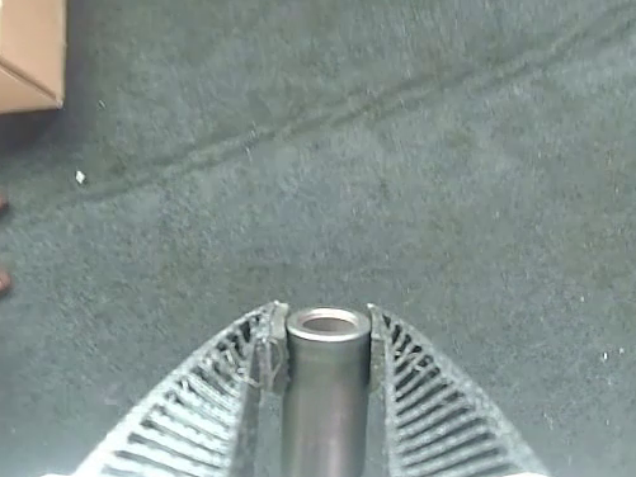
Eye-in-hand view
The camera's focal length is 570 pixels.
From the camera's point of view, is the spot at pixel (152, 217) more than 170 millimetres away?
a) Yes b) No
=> a)
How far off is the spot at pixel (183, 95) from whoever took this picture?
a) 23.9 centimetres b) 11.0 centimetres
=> a)
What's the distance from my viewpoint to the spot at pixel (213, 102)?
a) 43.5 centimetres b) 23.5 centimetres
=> b)
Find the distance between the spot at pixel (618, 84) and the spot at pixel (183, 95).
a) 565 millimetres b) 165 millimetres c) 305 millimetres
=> b)
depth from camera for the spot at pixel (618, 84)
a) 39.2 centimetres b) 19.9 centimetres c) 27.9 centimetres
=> b)
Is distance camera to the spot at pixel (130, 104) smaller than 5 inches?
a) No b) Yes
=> a)
